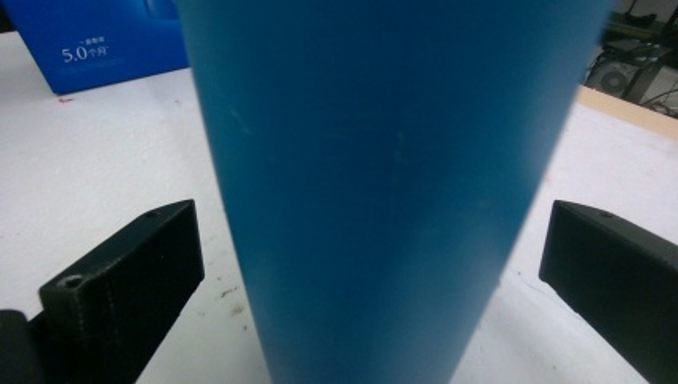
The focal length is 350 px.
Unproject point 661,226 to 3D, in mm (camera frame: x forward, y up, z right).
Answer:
(193, -19, 180)

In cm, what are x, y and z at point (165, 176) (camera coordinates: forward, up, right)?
(21.6, 0.9, -10.8)

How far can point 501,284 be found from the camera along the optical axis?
0.16 m

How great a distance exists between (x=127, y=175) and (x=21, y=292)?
0.08m

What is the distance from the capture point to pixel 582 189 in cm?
21.5

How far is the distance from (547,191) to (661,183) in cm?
7.8

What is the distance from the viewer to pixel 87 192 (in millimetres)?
203

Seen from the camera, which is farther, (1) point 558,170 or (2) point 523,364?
(1) point 558,170

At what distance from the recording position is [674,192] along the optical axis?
0.21 m

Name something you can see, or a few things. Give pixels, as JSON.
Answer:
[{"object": "bottle", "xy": [392, 184]}]

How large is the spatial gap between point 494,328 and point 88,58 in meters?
0.35

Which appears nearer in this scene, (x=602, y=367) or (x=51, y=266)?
(x=602, y=367)

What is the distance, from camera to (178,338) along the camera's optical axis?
0.460 ft

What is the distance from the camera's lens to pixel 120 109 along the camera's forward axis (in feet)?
0.91

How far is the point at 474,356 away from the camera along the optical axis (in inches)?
5.42

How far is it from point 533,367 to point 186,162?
8.55 inches

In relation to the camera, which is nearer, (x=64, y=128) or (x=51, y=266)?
(x=51, y=266)

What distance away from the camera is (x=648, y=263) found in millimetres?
66
